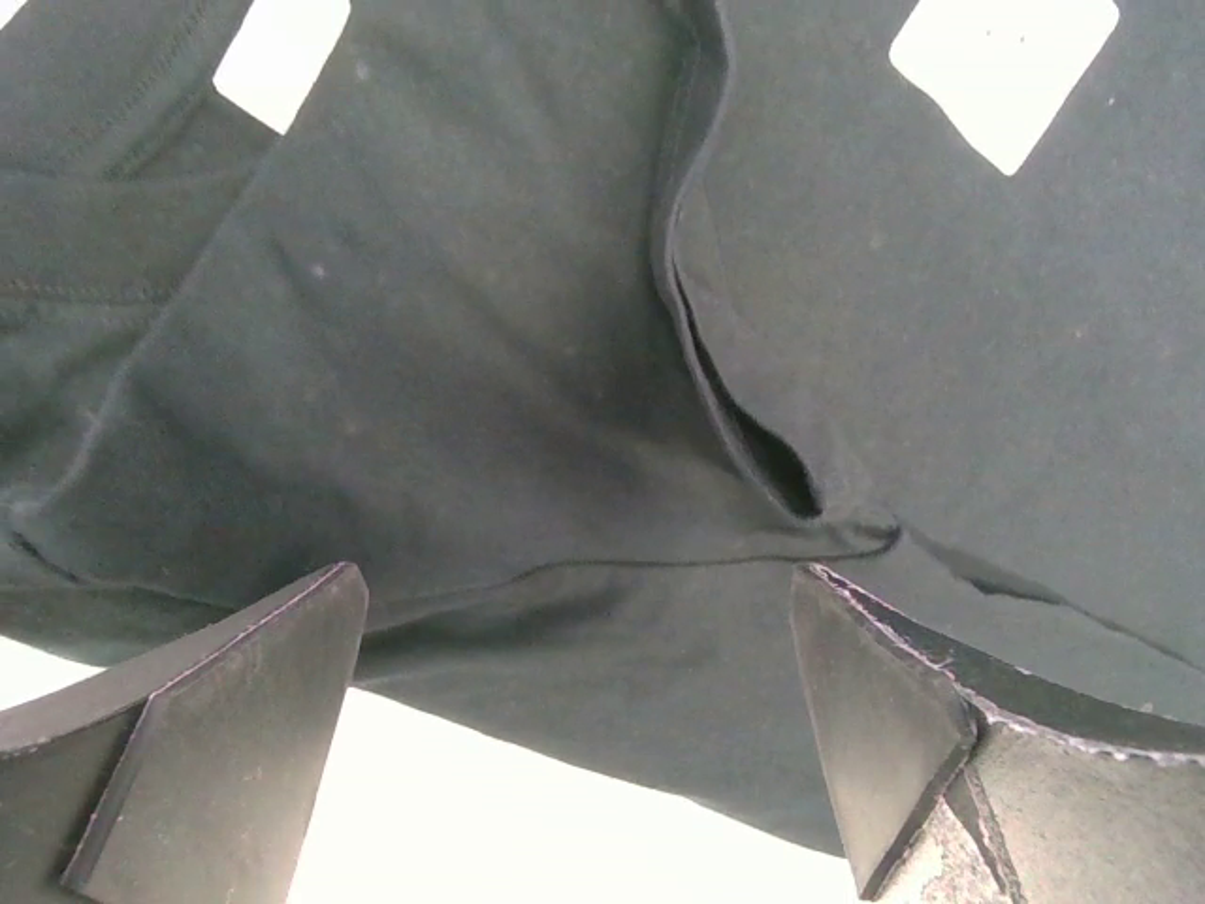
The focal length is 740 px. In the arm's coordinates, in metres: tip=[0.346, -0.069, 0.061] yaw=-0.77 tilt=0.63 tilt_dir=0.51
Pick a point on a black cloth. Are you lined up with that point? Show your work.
Black cloth: pixel (433, 338)
Going straight down, the gripper lands at: (544, 509)
Gap right in the picture ≈ -0.026 m
Gap up in the picture ≈ 0.044 m
Picture right, in the arm's axes = (cos(yaw), sin(yaw)) = (cos(-0.77), sin(-0.77)) = (0.718, -0.696)
Picture up, in the arm's axes = (-sin(yaw), cos(yaw)) = (0.696, 0.718)
Move = gap right × picture right + gap up × picture up = -0.026 × (0.718, -0.696) + 0.044 × (0.696, 0.718) = (0.012, 0.050) m
New position = tip + move = (0.346, -0.069) + (0.012, 0.050) = (0.358, -0.019) m
Distance to move = √(0.012² + 0.050²) = 0.051 m
Lined up (within 0.02 m)? 0.051 ≥ 0.02, so no
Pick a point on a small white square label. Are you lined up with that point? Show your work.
Small white square label: pixel (1002, 64)
Going straight down, the gripper lands at: (544, 509)
Gap right in the picture ≈ 0.121 m
Gap up in the picture ≈ 0.115 m
Picture right, in the arm's axes = (cos(yaw), sin(yaw)) = (cos(-0.77), sin(-0.77)) = (0.718, -0.696)
Picture up, in the arm's axes = (-sin(yaw), cos(yaw)) = (0.696, 0.718)
Move = gap right × picture right + gap up × picture up = 0.121 × (0.718, -0.696) + 0.115 × (0.696, 0.718) = (0.167, -0.002) m
New position = tip + move = (0.346, -0.069) + (0.167, -0.002) = (0.513, -0.071) m
Distance to move = √(0.167² + (-0.002)²) = 0.167 m
Lined up (within 0.02 m)? 0.167 ≥ 0.02, so no
